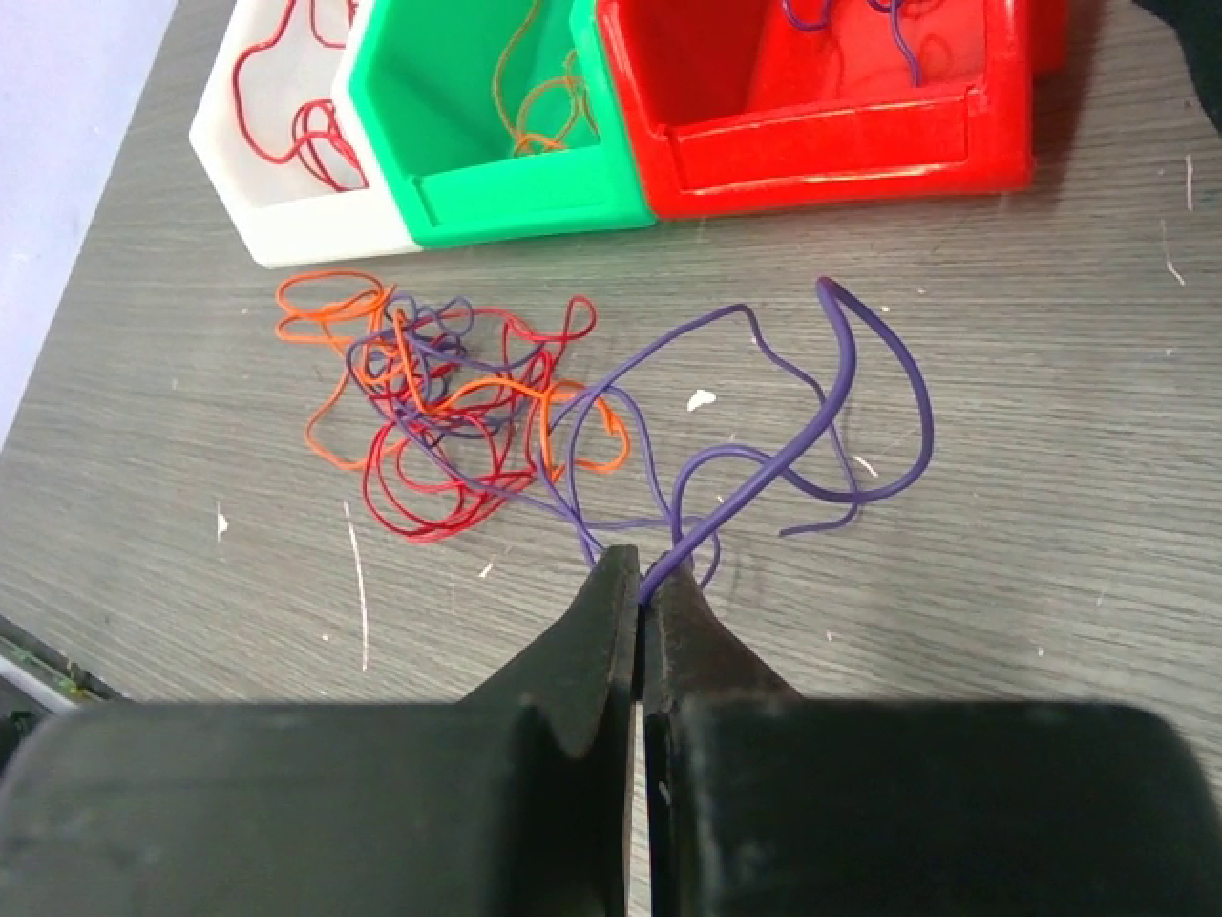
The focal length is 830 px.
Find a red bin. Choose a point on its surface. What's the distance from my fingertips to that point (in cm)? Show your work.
Where the fingertips would meet: at (639, 569), depth ≈ 14.9 cm
Red bin: at (781, 115), depth ≈ 24.1 cm
Ahead = object depth - fingertip depth = 24.1 - 14.9 = 9.2 cm
Right of the fingertips ≈ 4.0 cm
Down from the fingertips ≈ -12.2 cm
Distance = sqrt(ahead^2 + right^2 + down^2) = sqrt(9.2^2 + 4.0^2 + (-12.2)^2) = 15.8 cm
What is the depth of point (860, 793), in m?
0.03
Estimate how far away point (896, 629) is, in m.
0.23
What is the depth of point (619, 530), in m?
0.29
